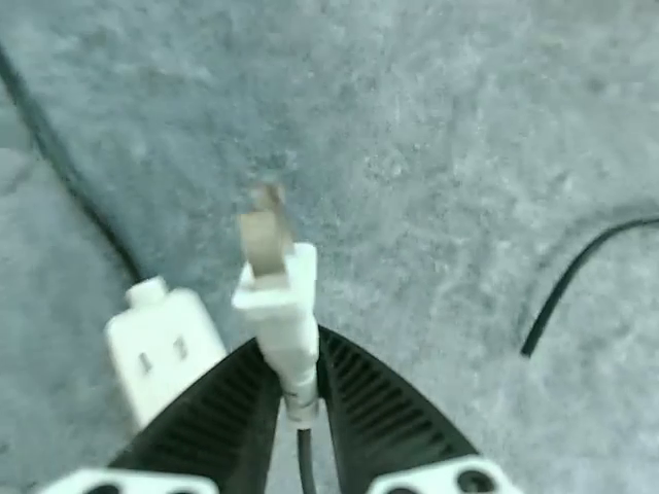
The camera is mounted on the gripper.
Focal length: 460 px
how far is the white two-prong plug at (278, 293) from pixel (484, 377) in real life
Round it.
I'd say 0.11 m.
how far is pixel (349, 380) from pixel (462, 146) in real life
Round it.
I'd say 0.11 m.
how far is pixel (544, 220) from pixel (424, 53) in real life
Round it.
I'd say 0.08 m.
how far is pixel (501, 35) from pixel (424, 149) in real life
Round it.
I'd say 0.06 m.
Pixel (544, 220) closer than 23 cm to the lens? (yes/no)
yes
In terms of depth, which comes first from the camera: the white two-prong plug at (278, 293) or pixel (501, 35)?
It's the white two-prong plug at (278, 293).
